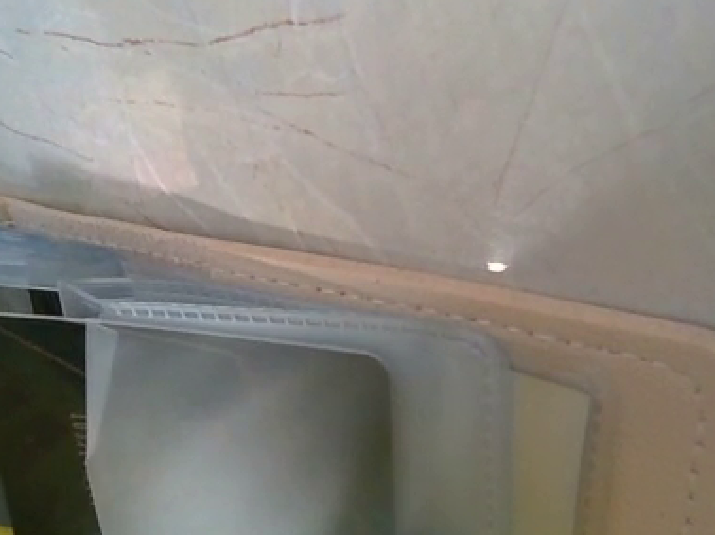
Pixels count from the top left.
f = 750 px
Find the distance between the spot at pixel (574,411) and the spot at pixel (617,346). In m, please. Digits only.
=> 0.009
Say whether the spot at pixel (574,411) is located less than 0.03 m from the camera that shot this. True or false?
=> False
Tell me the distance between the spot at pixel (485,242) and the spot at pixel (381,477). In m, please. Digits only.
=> 0.030
